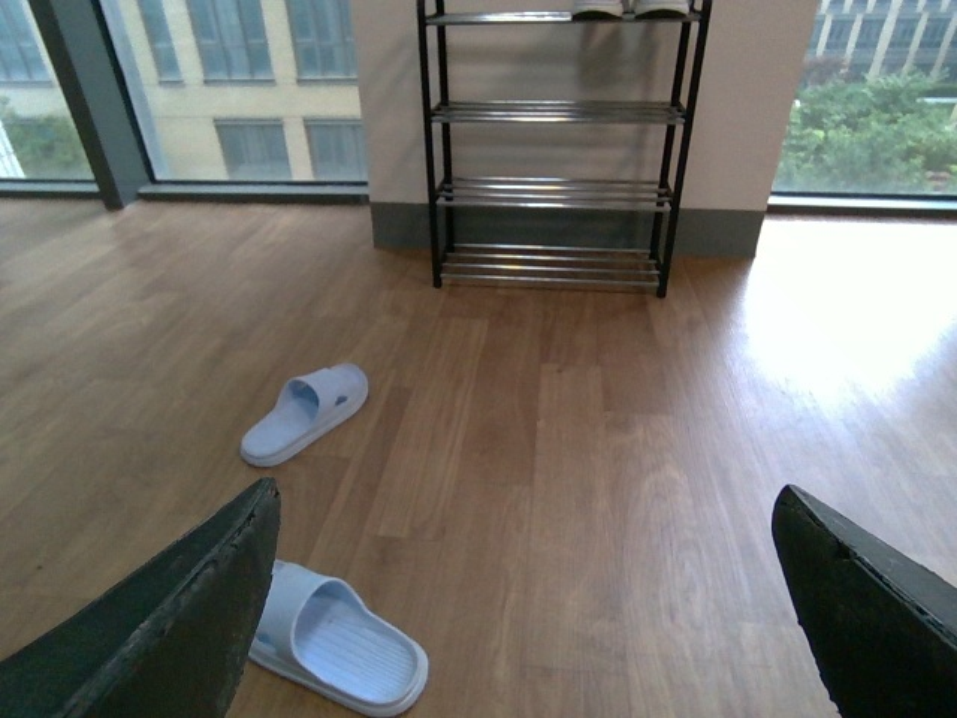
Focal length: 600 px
Q1. Can u tell how long the slipper at pixel <317, 400> is
A1. Roughly 8.8 in

Q2. Q: distance between the shoe rack at pixel <527, 265> and the slipper at pixel <317, 400>?
A2. Roughly 28.7 in

Q3. which is deeper the shoe rack at pixel <527, 265> or the slipper at pixel <317, 400>
A3. The shoe rack

